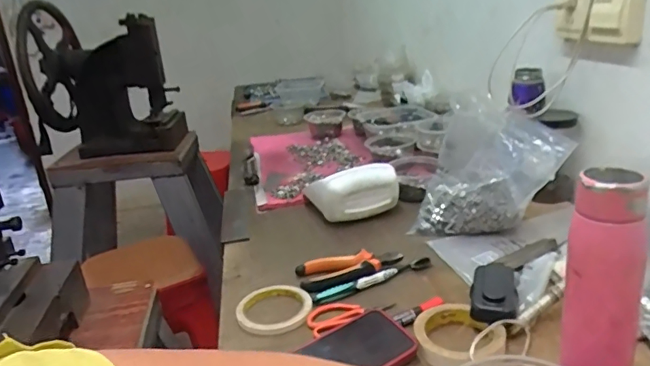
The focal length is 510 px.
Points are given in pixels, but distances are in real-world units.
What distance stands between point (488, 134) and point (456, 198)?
4.60 inches

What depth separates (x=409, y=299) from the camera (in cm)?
66.1

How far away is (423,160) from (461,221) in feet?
0.80

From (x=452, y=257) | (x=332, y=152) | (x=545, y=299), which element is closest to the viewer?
(x=545, y=299)

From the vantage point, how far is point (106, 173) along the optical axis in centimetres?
149.2

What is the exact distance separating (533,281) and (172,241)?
1.05 meters

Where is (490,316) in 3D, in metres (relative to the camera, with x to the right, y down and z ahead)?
(0.188, 0.152, 0.575)

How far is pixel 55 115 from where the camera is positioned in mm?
1549

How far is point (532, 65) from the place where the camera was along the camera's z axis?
0.93 meters

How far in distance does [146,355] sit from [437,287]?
46.6cm

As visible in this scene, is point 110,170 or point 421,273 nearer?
point 421,273

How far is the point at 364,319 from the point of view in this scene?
0.59 metres

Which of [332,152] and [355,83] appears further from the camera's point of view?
[355,83]

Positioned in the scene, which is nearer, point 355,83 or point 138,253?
point 138,253

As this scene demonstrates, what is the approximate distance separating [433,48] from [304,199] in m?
0.81

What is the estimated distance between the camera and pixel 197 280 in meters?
1.26

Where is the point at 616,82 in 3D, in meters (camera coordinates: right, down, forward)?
(0.440, -0.152, 0.766)

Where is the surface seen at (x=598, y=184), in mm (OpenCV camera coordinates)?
(229, 1, 425)

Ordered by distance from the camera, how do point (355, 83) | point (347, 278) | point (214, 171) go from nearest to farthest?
point (347, 278), point (355, 83), point (214, 171)

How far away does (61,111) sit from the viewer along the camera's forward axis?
5.390 feet

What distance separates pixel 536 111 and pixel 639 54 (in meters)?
0.19

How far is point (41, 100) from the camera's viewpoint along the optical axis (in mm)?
1482

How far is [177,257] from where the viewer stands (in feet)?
4.36
